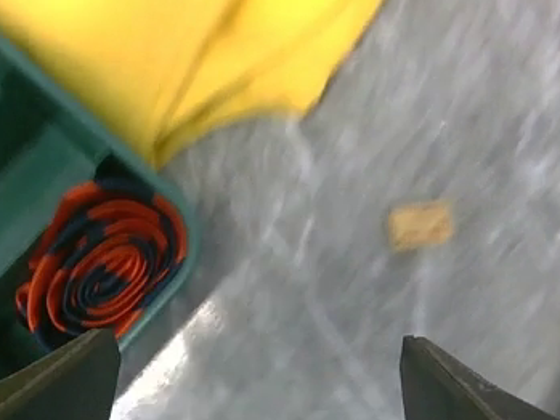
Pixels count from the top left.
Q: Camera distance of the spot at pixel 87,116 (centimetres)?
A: I'd estimate 27.3 cm.
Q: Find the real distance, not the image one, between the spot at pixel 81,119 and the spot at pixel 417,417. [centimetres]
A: About 20.0 cm apart.
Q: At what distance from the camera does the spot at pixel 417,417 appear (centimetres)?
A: I'd say 13.1 cm.
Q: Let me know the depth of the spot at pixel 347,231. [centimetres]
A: Depth: 35.5 cm.
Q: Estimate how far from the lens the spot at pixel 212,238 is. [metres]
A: Looks like 0.350 m.
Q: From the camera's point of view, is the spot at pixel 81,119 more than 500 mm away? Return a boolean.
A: False
